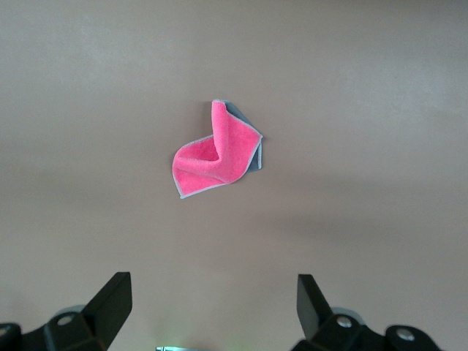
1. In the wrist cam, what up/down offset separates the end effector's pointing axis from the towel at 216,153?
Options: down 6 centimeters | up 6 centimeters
up 6 centimeters
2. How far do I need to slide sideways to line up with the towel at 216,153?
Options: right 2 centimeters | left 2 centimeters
left 2 centimeters
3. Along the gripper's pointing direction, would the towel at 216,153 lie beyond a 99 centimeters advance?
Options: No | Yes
No
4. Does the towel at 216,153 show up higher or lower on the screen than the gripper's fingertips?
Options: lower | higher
higher
